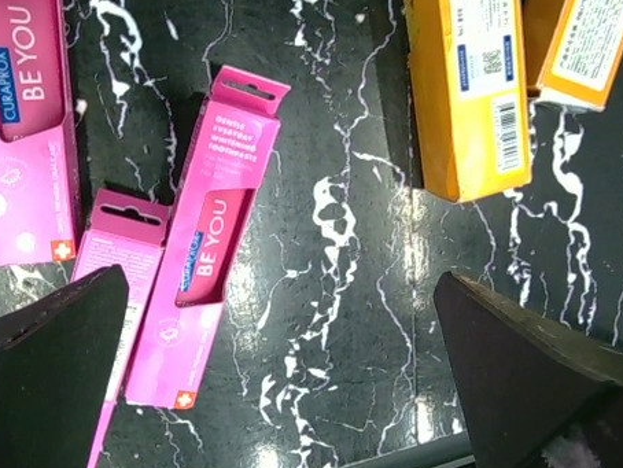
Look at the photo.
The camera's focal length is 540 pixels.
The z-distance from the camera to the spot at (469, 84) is 279 mm.
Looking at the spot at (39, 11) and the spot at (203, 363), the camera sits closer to the spot at (39, 11).
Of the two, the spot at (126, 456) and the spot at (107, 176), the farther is the spot at (126, 456).
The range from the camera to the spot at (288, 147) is 299 mm.
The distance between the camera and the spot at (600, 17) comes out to 292 mm.
